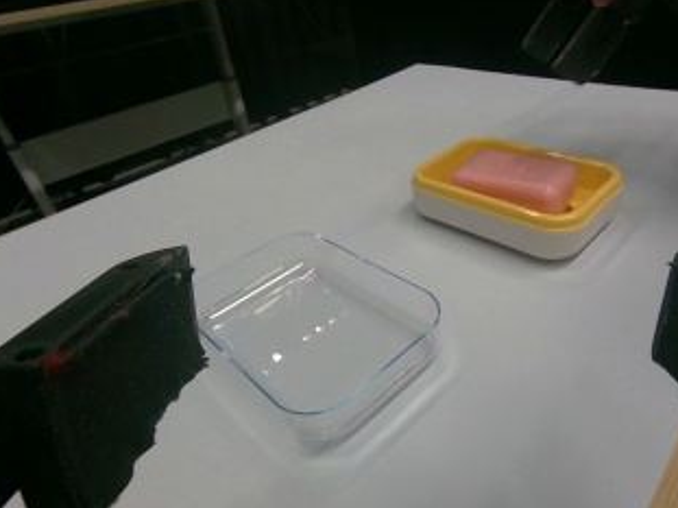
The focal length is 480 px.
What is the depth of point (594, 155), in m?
0.422
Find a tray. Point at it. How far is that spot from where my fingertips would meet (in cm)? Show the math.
Where the fingertips would meet: at (422, 282), depth ~ 11.4 cm
Tray: at (317, 328), depth ~ 27.5 cm
Forward = object depth - fingertip depth = 27.5 - 11.4 = 16.1 cm
Right of the fingertips ~ -4.7 cm
Down from the fingertips ~ 3.7 cm
Distance = sqrt(forward**2 + right**2 + down**2) = sqrt(16.1**2 + (-4.7)**2 + 3.7**2) = 17.2 cm
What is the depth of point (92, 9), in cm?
111.0
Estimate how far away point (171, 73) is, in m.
1.844
